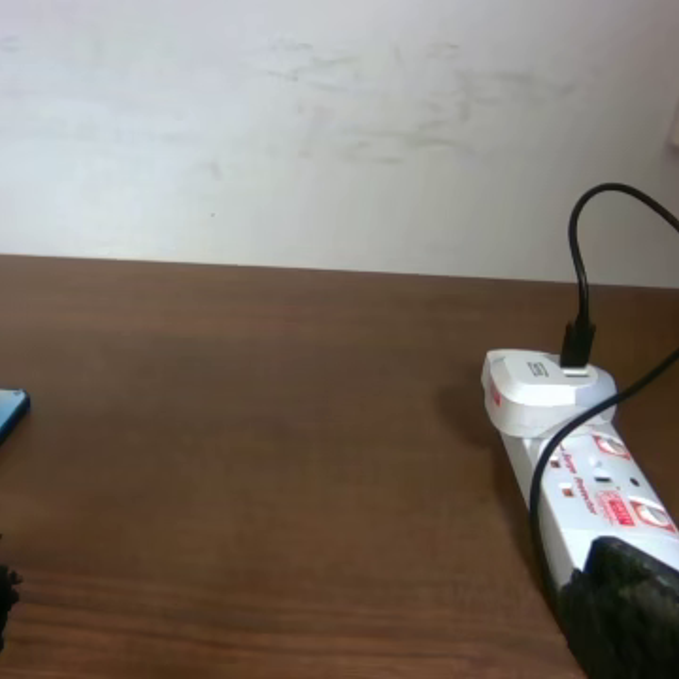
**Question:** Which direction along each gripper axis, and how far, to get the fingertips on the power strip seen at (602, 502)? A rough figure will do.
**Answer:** Right by 16 centimetres, then down by 14 centimetres, then forward by 18 centimetres.

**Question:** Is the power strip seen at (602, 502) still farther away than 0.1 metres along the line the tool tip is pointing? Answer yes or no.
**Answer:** Yes.

